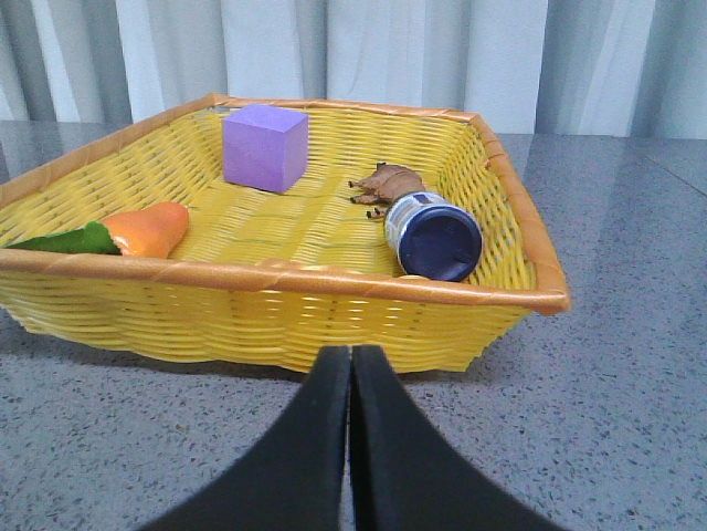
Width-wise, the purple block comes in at 8.0 centimeters.
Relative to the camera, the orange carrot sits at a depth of 33.3 centimeters.
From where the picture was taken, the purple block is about 46.8 centimeters away.
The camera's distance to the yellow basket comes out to 21.7 centimeters.
